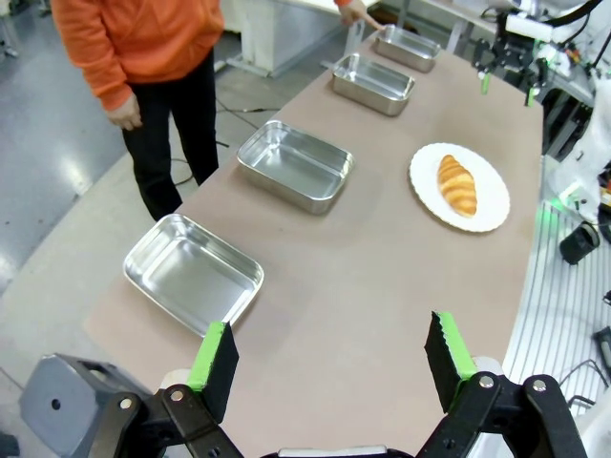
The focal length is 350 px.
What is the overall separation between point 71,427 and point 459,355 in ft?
3.23

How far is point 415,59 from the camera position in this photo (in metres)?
0.84

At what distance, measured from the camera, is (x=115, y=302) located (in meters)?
0.47

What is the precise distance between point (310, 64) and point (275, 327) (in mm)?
2342

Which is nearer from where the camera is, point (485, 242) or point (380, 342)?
point (380, 342)

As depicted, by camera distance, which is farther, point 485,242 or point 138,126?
point 138,126

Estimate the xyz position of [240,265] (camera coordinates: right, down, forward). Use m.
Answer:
(-0.094, 0.046, 0.491)

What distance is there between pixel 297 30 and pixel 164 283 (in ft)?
7.29

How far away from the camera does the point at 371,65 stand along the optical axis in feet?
2.55

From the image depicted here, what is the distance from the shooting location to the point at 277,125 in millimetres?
610

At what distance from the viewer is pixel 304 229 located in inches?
22.25

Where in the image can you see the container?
(408, 46)

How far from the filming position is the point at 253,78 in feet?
7.23

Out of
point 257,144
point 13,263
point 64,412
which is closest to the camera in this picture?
point 257,144

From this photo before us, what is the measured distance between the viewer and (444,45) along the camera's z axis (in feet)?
8.56

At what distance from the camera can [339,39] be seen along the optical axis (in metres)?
2.61

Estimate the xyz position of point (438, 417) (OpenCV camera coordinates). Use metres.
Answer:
(0.193, 0.265, 0.426)

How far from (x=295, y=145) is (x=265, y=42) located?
1810mm
